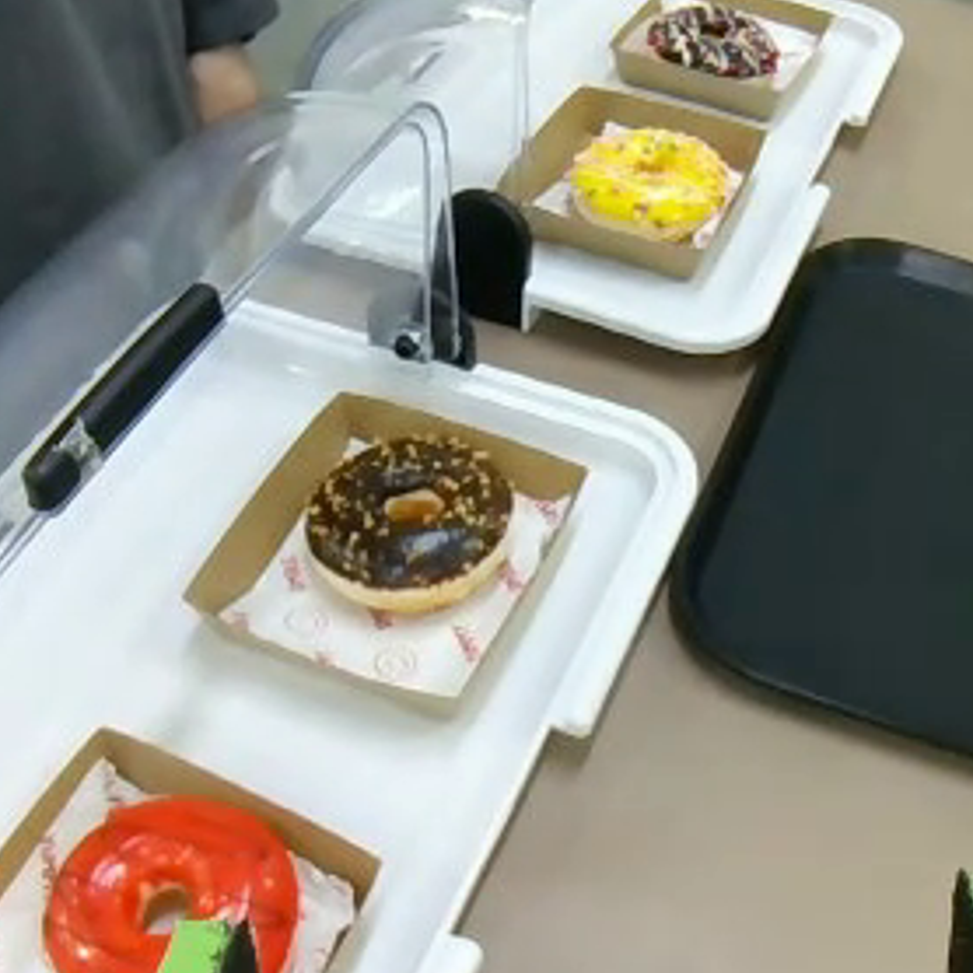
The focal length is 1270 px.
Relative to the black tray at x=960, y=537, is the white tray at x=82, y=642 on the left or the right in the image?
left
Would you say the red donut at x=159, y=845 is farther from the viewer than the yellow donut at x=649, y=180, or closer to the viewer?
closer
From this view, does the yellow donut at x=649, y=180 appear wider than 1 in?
yes
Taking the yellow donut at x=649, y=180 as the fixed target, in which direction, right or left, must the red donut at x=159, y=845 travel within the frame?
right
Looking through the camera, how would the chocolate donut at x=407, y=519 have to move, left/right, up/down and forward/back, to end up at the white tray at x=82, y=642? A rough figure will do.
left 6 in, down 2 in and back 1 in
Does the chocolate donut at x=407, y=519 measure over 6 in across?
no
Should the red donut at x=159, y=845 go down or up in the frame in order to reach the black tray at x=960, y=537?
up
